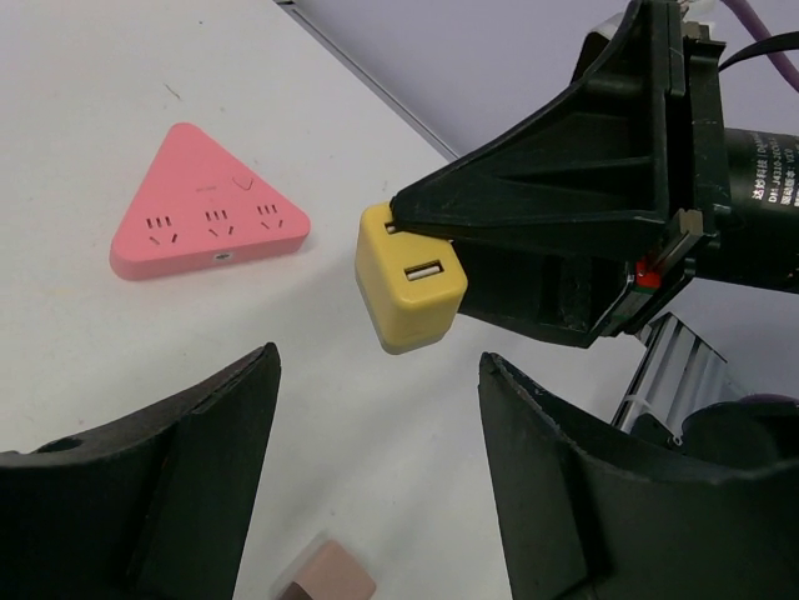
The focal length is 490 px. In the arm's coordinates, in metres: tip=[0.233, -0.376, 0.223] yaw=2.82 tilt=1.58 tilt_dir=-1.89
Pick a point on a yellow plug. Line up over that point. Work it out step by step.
Yellow plug: at (408, 274)
Going straight down, the gripper lands at: (250, 531)
Error right in the image: about 0.004 m
Error up in the image: about 0.025 m
Image right, in the arm's axes = (cos(yaw), sin(yaw)) = (cos(2.82), sin(2.82)) = (-0.949, 0.316)
Image up, in the arm's axes = (-sin(yaw), cos(yaw)) = (-0.316, -0.949)
Move = error right * image right + error up * image up = 0.004 * (-0.949, 0.316) + 0.025 * (-0.316, -0.949) = (-0.012, -0.022) m
New position = tip + move = (0.233, -0.376) + (-0.012, -0.022) = (0.221, -0.398) m
Distance to move = sqrt((-0.012)^2 + (-0.022)^2) = 0.025 m
Lined up to begin with (within 0.02 m)? 0.025 >= 0.02, so no
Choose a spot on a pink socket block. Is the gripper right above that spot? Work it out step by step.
Pink socket block: at (201, 211)
Going straight down, the gripper lands at: (250, 531)
Error right in the image: about -0.086 m
Error up in the image: about 0.205 m
Image right, in the arm's axes = (cos(yaw), sin(yaw)) = (cos(2.82), sin(2.82)) = (-0.949, 0.316)
Image up, in the arm's axes = (-sin(yaw), cos(yaw)) = (-0.316, -0.949)
Move = error right * image right + error up * image up = -0.086 * (-0.949, 0.316) + 0.205 * (-0.316, -0.949) = (0.017, -0.222) m
New position = tip + move = (0.233, -0.376) + (0.017, -0.222) = (0.250, -0.598) m
Distance to move = sqrt(0.017^2 + (-0.222)^2) = 0.223 m
Lined up (within 0.02 m)? 0.223 >= 0.02, so no
